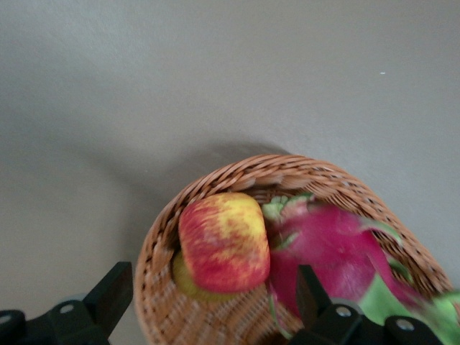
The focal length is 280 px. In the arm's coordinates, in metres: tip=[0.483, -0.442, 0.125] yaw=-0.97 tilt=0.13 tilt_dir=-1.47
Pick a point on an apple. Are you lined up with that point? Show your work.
Apple: pixel (224, 241)
Where the gripper would land: (213, 273)
Offset right in the image ≈ 0.007 m
Offset up in the image ≈ 0.021 m
Image right, in the arm's axes = (cos(yaw), sin(yaw)) = (cos(-0.97), sin(-0.97)) = (0.565, -0.825)
Image up, in the arm's axes = (-sin(yaw), cos(yaw)) = (0.825, 0.565)
Move = offset right × image right + offset up × image up = 0.007 × (0.565, -0.825) + 0.021 × (0.825, 0.565) = (0.021, 0.006) m
Target = tip + move = (0.483, -0.442) + (0.021, 0.006) = (0.504, -0.436) m
Distance to move = √(0.021² + 0.006²) = 0.022 m
Lined up (within 0.02 m)? 0.022 ≥ 0.02, so no
